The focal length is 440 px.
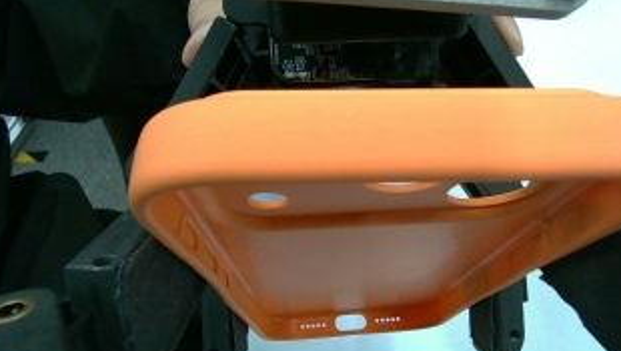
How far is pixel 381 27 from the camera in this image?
0.107 metres

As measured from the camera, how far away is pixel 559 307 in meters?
0.241

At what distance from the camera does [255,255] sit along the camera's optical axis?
0.089 meters

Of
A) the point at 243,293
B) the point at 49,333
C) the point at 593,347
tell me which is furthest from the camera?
the point at 593,347

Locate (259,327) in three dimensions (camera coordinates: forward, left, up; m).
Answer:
(0.149, 0.017, -0.052)

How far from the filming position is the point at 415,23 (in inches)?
4.19

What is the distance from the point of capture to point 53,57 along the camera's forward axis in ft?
0.979

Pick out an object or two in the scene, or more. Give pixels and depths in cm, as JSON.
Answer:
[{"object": "case", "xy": [405, 147], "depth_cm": 4.8}]

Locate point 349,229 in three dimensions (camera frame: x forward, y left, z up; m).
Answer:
(0.077, -0.007, -0.010)

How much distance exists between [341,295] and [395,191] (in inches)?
3.26

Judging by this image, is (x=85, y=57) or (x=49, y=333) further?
(x=85, y=57)

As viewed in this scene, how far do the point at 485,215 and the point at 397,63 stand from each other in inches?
2.47

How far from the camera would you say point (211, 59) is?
0.364 feet

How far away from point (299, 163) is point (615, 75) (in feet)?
1.508

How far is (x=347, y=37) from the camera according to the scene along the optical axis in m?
0.109

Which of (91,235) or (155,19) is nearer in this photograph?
(155,19)

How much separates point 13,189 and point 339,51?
0.340 m

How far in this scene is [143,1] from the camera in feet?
0.876
